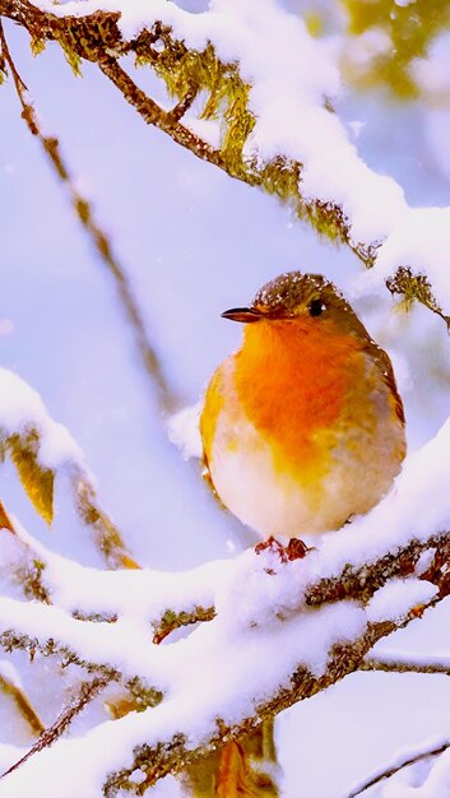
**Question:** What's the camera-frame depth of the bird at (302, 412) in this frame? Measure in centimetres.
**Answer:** ~57.3 centimetres

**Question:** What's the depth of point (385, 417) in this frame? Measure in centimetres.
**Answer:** ~58.5 centimetres

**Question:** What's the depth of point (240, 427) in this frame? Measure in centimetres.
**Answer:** ~58.3 centimetres

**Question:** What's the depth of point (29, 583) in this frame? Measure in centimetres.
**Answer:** ~58.8 centimetres

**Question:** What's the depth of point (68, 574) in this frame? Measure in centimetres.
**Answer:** ~58.4 centimetres

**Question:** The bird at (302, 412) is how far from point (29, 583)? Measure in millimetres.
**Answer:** ~124 millimetres

